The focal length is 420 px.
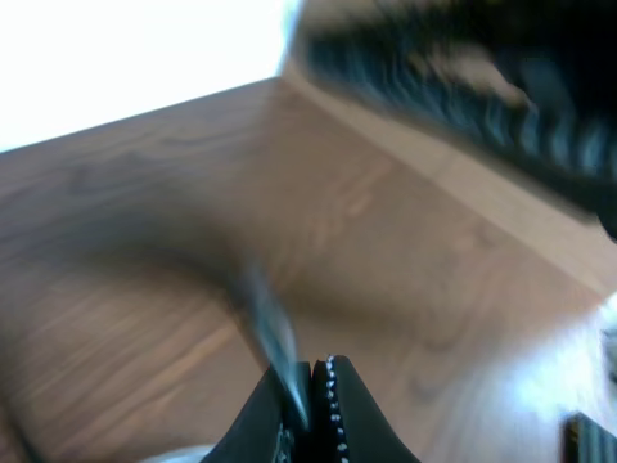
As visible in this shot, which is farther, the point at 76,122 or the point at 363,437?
the point at 76,122

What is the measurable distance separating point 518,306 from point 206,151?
0.558m

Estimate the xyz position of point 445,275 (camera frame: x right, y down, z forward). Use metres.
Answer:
(0.215, 0.070, 0.655)

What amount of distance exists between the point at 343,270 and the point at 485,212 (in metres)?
0.421

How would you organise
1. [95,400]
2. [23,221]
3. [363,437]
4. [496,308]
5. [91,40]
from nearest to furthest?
[363,437] → [95,400] → [23,221] → [91,40] → [496,308]

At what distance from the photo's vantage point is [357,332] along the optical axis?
19.84 inches

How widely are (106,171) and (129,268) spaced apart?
0.524ft

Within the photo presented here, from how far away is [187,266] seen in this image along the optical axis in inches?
18.76

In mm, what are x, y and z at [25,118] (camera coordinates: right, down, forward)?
(-333, -132, 489)

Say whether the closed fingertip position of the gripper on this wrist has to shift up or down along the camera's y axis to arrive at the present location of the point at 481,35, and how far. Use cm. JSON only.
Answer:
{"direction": "up", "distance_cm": 8.2}

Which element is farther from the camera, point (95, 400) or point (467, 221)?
point (467, 221)

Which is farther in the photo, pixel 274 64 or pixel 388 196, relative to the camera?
pixel 274 64

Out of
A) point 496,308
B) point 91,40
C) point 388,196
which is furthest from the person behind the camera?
point 388,196

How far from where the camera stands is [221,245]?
521 mm

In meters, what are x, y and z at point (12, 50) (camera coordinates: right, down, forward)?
(-0.306, -0.186, 0.429)

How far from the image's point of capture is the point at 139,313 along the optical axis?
0.414m

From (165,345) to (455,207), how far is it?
0.632 m

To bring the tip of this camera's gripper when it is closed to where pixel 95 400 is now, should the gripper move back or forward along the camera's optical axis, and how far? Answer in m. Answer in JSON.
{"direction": "forward", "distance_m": 0.249}

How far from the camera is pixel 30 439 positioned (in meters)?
0.308

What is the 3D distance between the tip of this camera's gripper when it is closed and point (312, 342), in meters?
0.384

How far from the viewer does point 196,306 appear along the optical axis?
0.445 metres

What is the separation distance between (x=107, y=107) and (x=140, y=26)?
0.119 metres

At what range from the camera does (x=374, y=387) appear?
45.8cm

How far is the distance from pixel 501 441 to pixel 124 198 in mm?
530

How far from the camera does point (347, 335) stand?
496mm

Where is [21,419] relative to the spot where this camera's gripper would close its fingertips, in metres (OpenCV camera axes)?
(-0.218, 0.109, 0.219)

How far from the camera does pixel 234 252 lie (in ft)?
1.709
